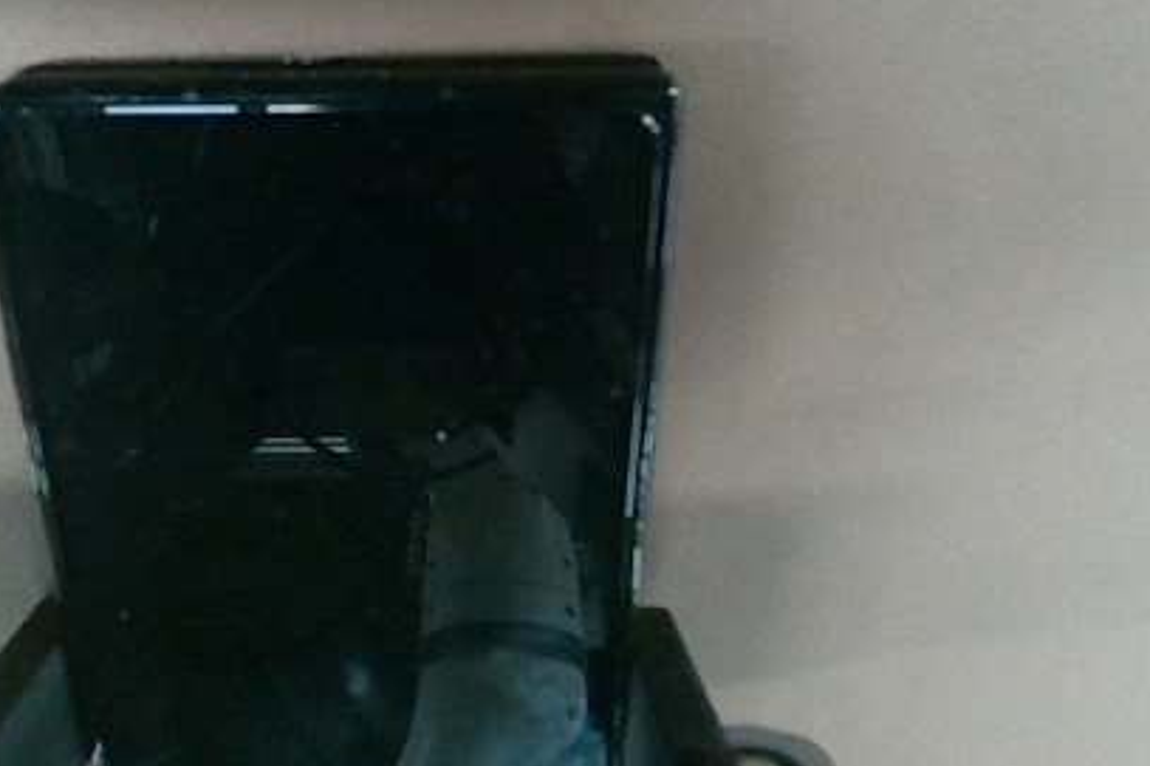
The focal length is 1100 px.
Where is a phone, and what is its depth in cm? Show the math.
Position in the image: (332, 309)
Edges: (41, 494), (645, 483)
Apparent size = sqrt((645 - 41)^2 + (494 - 483)^2) = 604 px
Real size ≈ 7.1 cm
Depth = focal length * real size / apparent size = 1100 * 7.1 / 604 = 12.9 cm
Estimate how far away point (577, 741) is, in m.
0.14
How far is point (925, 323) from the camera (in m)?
0.13
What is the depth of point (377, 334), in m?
0.12
